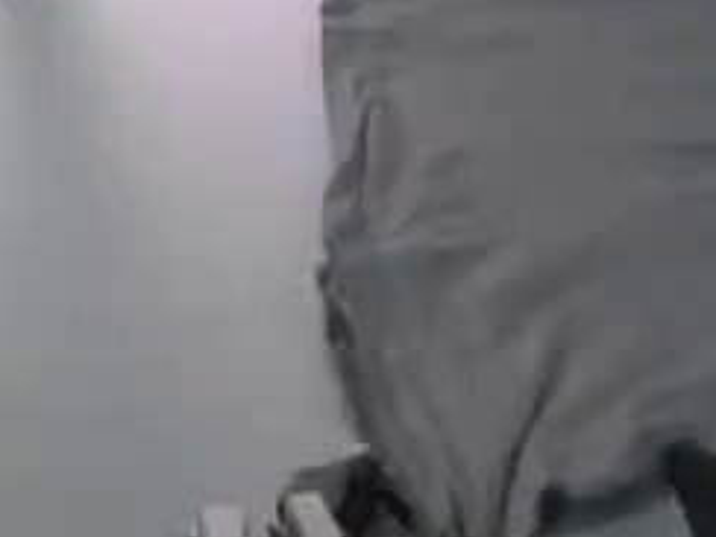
the depth at the spot at (289, 465)?
241 mm

Is the gap between the camera and the spot at (429, 63) smaller than 300 mm?
no

Of the two, the spot at (312, 368) and the spot at (45, 247), which is closest to the camera?
the spot at (312, 368)

